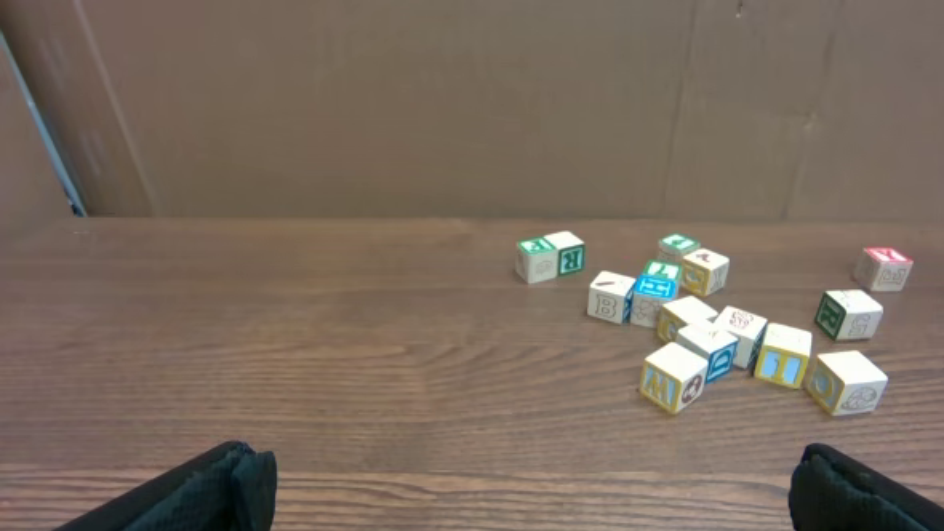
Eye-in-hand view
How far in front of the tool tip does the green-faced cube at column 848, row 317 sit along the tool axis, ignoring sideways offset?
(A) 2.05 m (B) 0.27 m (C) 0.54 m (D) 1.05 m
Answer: (B)
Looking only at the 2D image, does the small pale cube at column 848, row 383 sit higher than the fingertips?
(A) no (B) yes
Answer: (B)
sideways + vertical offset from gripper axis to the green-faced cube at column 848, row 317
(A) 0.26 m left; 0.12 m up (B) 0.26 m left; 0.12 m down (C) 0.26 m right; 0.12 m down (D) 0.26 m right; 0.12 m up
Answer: (C)
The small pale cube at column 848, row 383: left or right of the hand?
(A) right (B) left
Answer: (A)
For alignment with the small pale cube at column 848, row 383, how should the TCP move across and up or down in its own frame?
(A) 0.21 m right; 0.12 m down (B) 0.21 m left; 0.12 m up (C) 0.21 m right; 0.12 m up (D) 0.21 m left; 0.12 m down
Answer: (A)
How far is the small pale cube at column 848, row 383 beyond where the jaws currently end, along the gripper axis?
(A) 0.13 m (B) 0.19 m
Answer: (B)
